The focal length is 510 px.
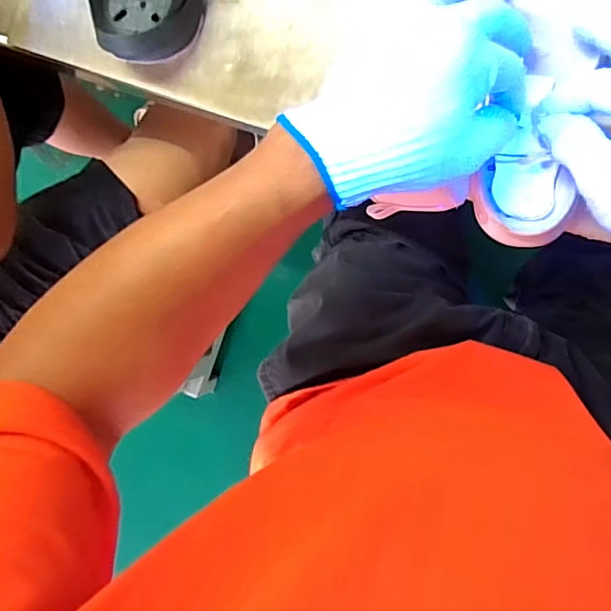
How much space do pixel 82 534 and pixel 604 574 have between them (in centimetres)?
25.3

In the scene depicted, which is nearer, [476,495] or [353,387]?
[476,495]

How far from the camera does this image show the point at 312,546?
0.973ft

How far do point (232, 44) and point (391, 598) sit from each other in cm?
39.3

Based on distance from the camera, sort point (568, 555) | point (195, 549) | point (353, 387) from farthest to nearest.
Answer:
point (353, 387), point (195, 549), point (568, 555)

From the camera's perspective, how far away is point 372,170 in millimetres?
262

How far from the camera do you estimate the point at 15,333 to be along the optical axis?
324 mm

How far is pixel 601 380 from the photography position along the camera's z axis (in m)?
0.468

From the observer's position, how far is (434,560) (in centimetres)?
26.9

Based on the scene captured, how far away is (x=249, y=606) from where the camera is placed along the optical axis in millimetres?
266

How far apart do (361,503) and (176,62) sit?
0.358m

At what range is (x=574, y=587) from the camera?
23.9cm

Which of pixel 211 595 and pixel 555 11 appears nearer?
pixel 211 595

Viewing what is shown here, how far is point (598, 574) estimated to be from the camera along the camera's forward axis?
0.806 feet

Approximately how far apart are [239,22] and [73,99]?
60.2 cm

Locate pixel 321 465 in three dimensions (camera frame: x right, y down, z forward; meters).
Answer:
(0.015, 0.108, 0.381)

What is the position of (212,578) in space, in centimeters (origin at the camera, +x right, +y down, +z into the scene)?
(-4.0, 12.8, 28.1)

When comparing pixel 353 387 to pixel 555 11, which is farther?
pixel 353 387

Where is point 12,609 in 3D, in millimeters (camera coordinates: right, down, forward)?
(-110, 114, 242)

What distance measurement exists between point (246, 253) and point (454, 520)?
0.186 metres

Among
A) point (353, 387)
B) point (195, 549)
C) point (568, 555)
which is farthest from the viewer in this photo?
point (353, 387)

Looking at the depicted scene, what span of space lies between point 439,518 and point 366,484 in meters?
0.060

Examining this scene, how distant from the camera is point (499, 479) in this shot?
318mm
